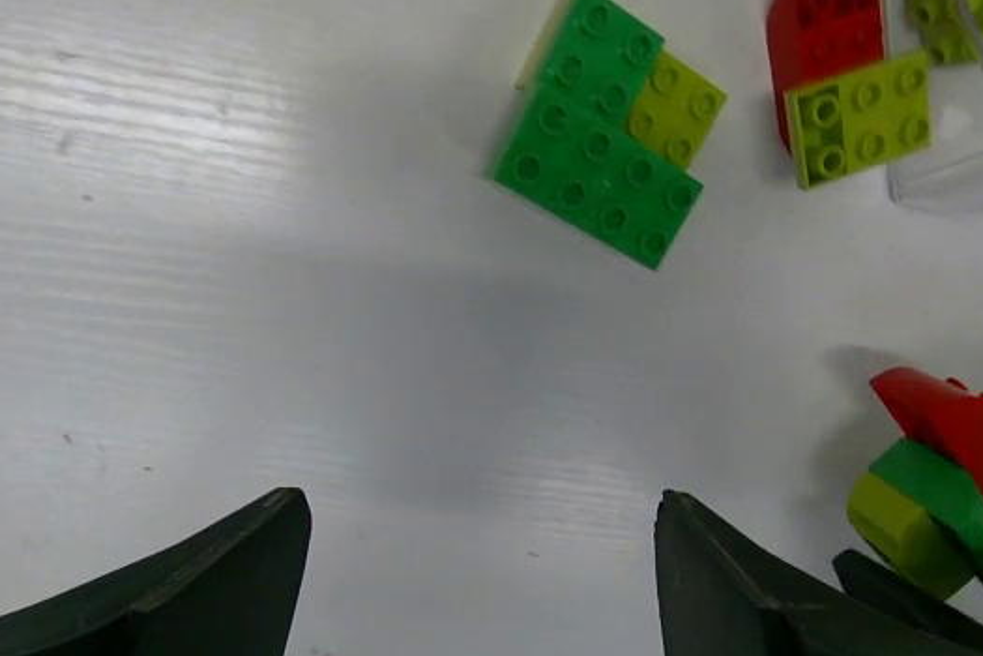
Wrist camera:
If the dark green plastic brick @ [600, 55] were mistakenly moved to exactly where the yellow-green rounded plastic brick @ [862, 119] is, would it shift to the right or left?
right
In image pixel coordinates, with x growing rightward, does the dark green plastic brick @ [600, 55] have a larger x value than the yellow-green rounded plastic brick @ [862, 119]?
no
